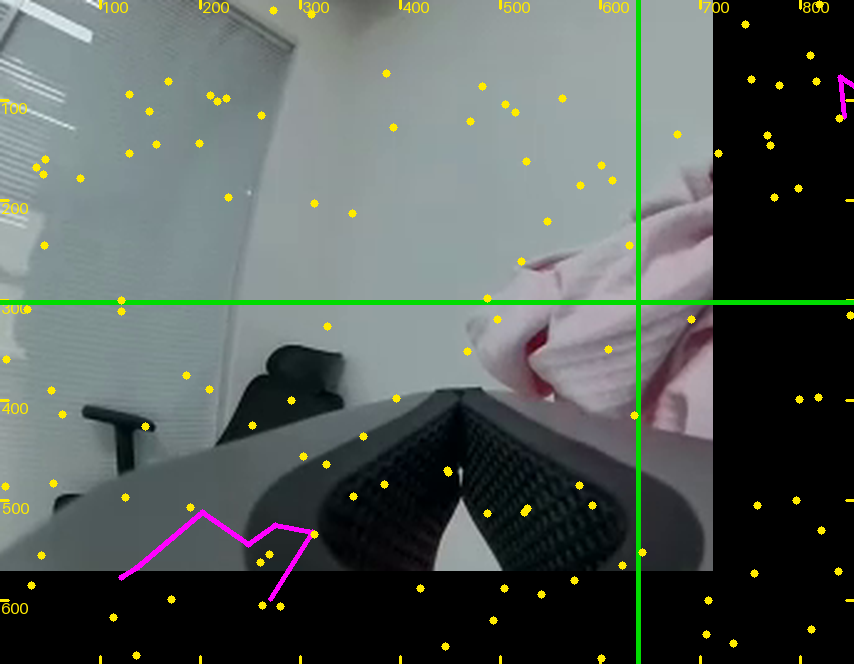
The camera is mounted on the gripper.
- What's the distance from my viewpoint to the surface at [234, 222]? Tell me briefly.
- Estimated at 1.55 metres.
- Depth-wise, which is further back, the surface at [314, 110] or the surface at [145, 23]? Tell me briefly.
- The surface at [314, 110] lies farther out.
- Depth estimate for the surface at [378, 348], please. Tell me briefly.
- About 1.31 metres.
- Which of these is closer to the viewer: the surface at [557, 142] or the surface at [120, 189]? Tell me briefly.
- The nearer one is the surface at [557, 142].
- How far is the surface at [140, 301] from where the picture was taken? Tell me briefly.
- 1.35 metres.
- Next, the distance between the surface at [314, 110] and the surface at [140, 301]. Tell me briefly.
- Looks like 1.11 metres.
